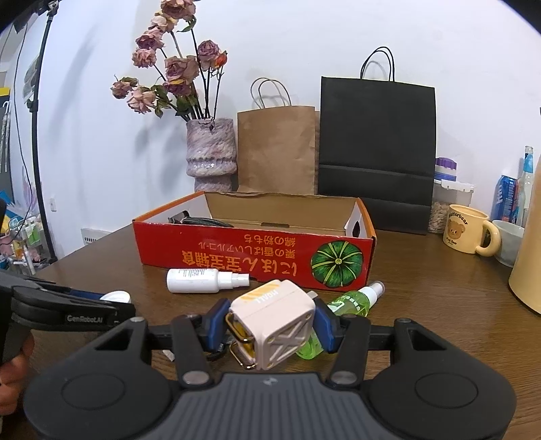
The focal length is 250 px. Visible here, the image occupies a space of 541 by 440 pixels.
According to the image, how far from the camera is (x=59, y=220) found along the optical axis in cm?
113.9

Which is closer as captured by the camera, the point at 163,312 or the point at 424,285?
the point at 163,312

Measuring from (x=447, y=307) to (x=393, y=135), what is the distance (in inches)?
14.03

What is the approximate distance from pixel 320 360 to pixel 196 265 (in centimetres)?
20.5

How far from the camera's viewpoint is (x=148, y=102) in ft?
1.571

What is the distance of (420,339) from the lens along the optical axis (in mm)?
74

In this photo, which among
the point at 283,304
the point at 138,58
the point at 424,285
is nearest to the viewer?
the point at 283,304

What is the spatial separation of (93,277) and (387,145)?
1.909ft

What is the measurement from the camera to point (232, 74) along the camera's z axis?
22.95 inches

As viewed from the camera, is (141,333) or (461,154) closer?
(141,333)

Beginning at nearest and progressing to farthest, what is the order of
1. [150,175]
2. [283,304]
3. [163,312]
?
[283,304] → [163,312] → [150,175]

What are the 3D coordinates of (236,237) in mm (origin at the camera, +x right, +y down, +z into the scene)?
(-41, -8, 291)

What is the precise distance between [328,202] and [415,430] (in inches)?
18.08

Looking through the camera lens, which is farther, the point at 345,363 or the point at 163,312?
the point at 163,312

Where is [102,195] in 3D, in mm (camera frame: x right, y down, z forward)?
(-747, -216, 916)

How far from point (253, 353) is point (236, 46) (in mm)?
751

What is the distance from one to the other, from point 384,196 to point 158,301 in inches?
17.95

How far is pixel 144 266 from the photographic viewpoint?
1.150 ft

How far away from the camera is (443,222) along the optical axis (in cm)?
46.2

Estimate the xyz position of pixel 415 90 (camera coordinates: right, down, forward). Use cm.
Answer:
(29.6, -31.7, 38.1)

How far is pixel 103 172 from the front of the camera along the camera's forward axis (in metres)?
0.869

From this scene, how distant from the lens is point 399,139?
431 millimetres

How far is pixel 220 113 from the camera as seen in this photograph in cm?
63.8
